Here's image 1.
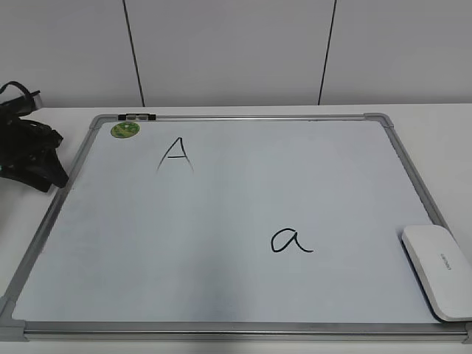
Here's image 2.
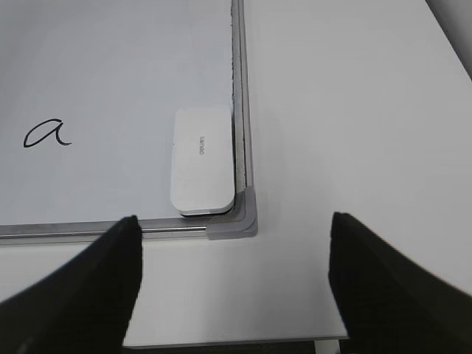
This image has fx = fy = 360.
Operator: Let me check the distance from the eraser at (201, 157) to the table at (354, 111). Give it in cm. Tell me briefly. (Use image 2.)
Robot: Just about 19.3 centimetres.
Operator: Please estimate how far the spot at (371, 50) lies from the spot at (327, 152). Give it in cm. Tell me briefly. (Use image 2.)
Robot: Around 18.4 centimetres, point to point.
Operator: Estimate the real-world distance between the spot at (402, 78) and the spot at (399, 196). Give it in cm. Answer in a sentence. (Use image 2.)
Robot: I get 17.0 centimetres.
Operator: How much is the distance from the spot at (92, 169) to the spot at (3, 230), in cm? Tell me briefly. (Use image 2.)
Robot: Estimated: 9.8 centimetres.
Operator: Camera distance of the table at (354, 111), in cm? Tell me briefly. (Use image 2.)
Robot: Around 42.4 centimetres.
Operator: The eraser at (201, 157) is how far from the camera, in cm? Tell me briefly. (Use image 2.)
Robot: Around 35.8 centimetres.
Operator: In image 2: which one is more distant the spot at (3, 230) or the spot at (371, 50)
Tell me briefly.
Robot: Looks like the spot at (371, 50).
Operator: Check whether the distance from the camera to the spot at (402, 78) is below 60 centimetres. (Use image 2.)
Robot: Yes.
